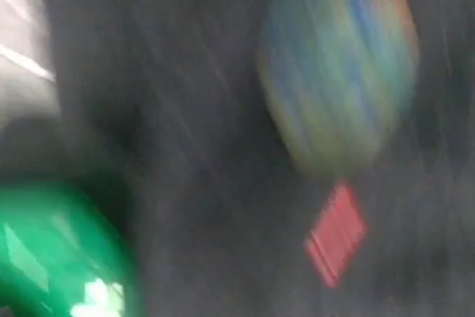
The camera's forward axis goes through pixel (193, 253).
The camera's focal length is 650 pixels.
in camera coordinates (x right, y down, z forward), what is the position of the brooch? use inches. Answer: (2.3, -0.3, 10.4)
